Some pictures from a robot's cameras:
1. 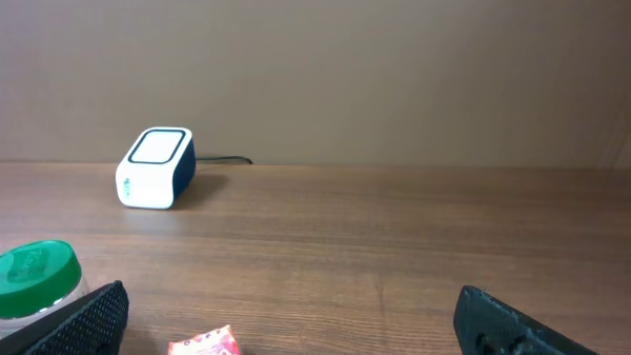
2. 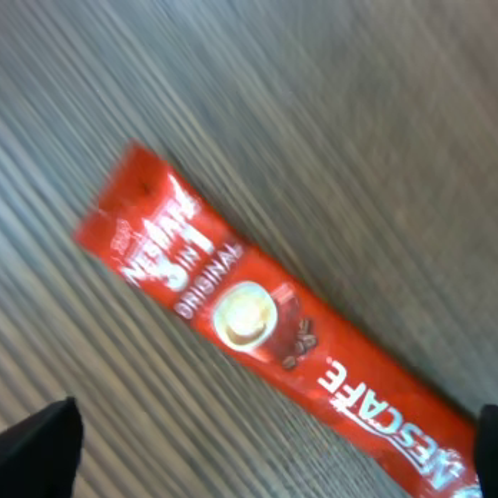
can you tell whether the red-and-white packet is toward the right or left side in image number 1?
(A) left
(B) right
(A)
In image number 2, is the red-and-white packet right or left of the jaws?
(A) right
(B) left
(B)
